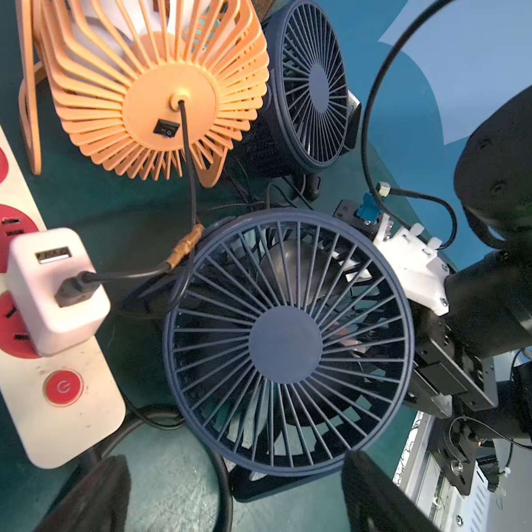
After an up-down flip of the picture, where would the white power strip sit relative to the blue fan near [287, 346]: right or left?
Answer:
left
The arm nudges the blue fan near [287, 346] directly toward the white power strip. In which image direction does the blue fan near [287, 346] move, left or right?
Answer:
left
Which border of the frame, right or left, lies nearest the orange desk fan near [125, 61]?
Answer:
left
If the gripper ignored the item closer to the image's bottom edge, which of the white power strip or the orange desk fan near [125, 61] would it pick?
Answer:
the orange desk fan
